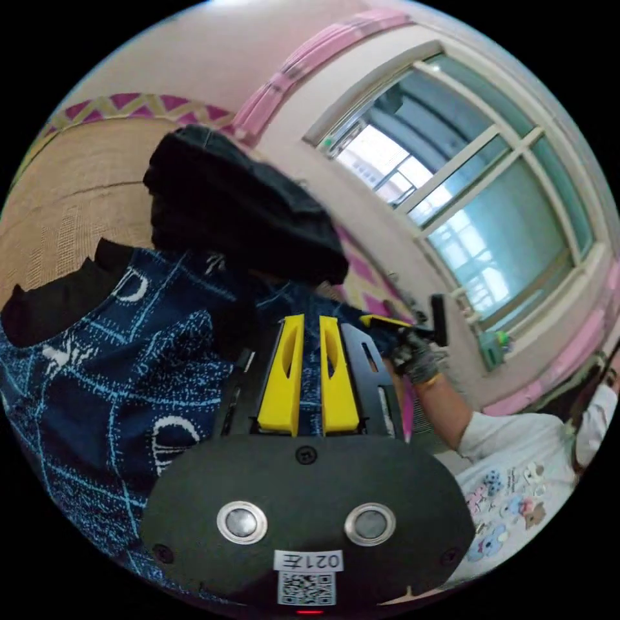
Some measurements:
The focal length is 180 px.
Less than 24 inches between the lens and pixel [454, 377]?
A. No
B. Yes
A
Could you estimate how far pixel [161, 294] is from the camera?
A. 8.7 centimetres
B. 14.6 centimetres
B
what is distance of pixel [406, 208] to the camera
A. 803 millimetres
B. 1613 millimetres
A
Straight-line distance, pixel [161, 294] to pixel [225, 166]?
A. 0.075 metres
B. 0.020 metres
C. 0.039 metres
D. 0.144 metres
D
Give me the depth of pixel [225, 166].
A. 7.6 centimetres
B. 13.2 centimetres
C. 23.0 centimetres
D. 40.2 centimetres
B
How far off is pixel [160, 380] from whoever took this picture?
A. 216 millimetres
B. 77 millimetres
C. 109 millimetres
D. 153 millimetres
C
